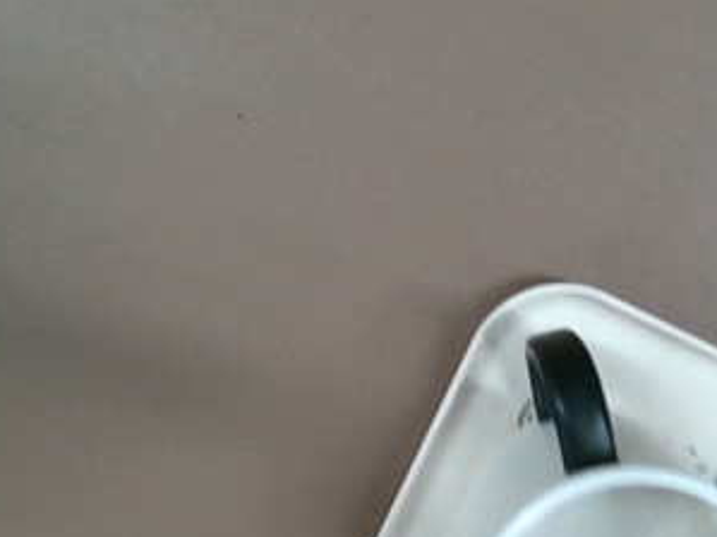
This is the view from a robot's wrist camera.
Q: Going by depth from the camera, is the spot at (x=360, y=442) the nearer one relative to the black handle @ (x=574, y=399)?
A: No.
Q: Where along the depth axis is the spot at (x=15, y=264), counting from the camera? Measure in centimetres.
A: 33.3
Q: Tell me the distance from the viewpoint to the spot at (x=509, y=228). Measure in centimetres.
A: 32.2
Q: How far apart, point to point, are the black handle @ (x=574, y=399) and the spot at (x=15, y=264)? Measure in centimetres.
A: 19.6
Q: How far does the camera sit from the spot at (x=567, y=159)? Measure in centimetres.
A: 31.9
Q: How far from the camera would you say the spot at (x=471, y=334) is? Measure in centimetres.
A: 32.6
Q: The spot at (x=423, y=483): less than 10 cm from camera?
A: No.
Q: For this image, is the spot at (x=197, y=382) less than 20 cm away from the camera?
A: No.
